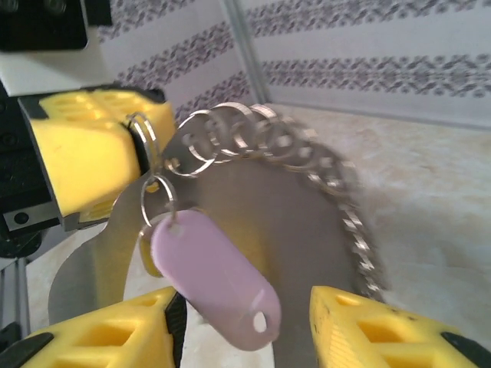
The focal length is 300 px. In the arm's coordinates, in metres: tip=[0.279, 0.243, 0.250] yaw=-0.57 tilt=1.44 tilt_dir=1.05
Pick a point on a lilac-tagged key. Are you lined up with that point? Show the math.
Lilac-tagged key: at (193, 253)
Spot straight below the gripper: (247, 301)
Offset right in the picture ≈ -0.010 m
Offset up in the picture ≈ 0.005 m
Picture right, in the arm's axes = (cos(yaw), sin(yaw)) = (cos(-0.57), sin(-0.57)) = (0.842, -0.540)
Picture up, in the arm's axes = (-sin(yaw), cos(yaw)) = (0.540, 0.842)
Move = offset right × picture right + offset up × picture up = -0.010 × (0.842, -0.540) + 0.005 × (0.540, 0.842) = (-0.006, 0.010) m
New position = tip + move = (0.279, 0.243) + (-0.006, 0.010) = (0.273, 0.253) m
Distance to move = √((-0.006)² + 0.010²) = 0.012 m
Lined up (within 0.02 m)? 0.012 < 0.02, so yes
